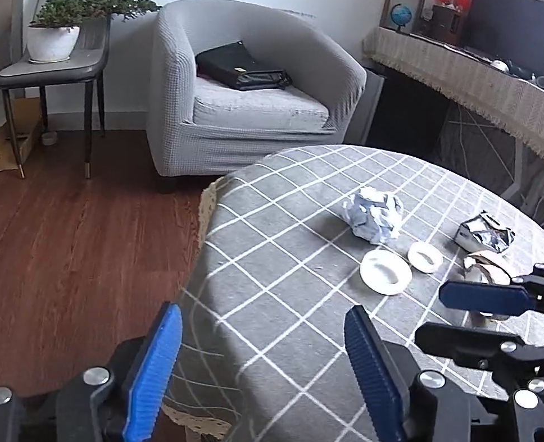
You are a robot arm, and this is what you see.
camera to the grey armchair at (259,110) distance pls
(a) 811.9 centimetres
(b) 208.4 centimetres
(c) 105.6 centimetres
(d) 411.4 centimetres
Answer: c
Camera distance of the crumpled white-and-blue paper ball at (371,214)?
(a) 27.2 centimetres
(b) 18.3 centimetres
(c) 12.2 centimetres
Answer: a
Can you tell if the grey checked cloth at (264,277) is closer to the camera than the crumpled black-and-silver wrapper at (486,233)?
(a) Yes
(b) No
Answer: a
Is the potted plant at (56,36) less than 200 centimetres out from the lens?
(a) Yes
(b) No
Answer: a
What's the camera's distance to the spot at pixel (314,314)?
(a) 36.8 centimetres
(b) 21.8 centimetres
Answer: b
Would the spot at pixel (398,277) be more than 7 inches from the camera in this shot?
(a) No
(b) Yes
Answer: b
